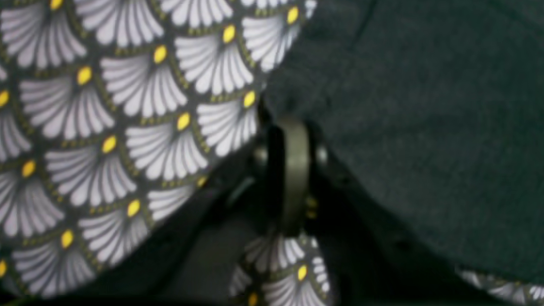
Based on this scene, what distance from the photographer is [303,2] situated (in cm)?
11.1

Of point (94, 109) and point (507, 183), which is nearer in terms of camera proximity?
point (94, 109)

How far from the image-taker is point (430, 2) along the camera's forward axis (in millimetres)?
120

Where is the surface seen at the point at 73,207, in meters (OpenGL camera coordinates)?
(-0.074, -0.021, -0.105)

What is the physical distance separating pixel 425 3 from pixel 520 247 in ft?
0.42

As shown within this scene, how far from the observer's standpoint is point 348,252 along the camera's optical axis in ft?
0.25

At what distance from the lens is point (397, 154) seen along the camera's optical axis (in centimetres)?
12.3

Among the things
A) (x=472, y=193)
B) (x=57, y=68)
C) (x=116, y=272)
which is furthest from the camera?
(x=472, y=193)

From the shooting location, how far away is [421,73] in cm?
12.3

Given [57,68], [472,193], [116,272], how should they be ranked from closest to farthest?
[116,272] → [57,68] → [472,193]

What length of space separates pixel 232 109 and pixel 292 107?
0.080ft

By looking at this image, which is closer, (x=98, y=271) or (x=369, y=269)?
(x=369, y=269)

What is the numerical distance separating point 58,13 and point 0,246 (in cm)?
8.6

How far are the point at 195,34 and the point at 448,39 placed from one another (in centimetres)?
11.3

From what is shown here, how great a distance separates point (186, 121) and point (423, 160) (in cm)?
10.8

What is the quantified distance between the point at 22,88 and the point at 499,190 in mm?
207

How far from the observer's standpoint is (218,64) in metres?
0.11

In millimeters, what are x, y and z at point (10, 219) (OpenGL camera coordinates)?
(-95, -24, -101)

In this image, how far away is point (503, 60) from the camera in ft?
0.42

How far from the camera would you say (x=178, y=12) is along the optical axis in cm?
10.4

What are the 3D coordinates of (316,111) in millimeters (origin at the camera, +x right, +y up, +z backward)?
(19, 17, -114)

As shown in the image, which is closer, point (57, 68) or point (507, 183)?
point (57, 68)

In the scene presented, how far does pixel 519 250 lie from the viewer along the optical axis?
5.23 inches
